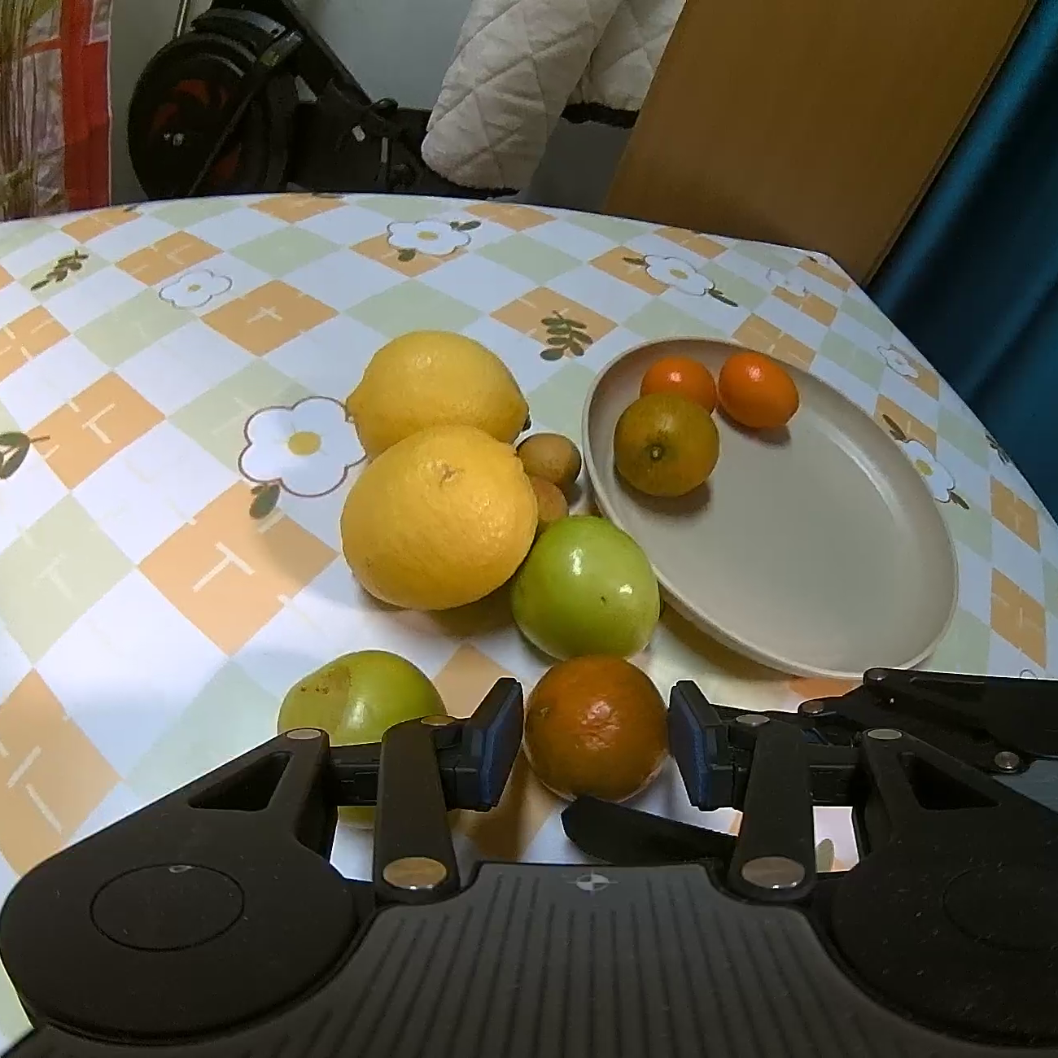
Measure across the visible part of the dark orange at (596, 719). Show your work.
True size: about 3.7 cm
Opposite edges: (596, 656), (596, 796)
Apparent size = 796 - 656 = 140 px
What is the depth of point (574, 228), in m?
0.41
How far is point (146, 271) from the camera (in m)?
0.26
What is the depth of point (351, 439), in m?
0.23
